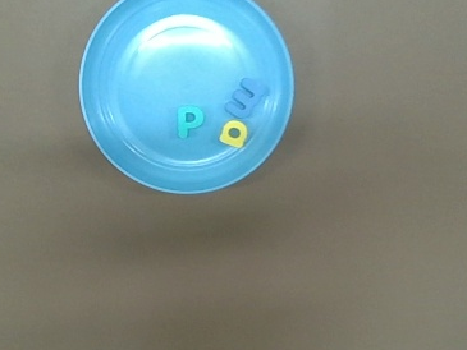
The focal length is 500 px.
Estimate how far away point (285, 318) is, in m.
0.547
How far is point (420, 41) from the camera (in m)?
0.474
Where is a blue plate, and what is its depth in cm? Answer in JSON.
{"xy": [142, 49], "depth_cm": 46.9}
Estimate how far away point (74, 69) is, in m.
0.476
